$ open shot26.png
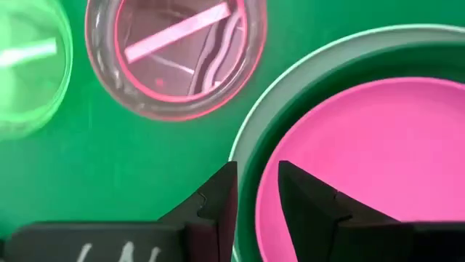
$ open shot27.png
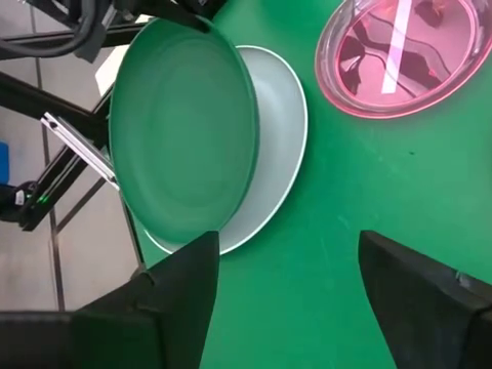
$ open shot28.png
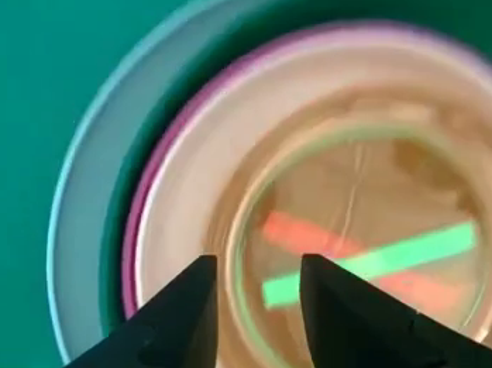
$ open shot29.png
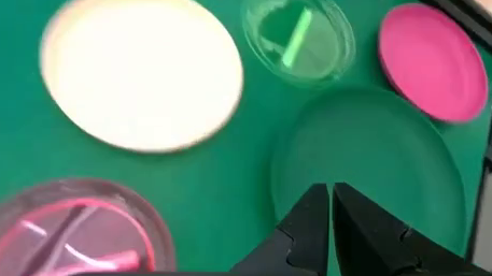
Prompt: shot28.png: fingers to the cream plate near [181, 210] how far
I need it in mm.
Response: 75 mm

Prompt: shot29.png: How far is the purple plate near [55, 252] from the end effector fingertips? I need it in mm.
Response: 281 mm

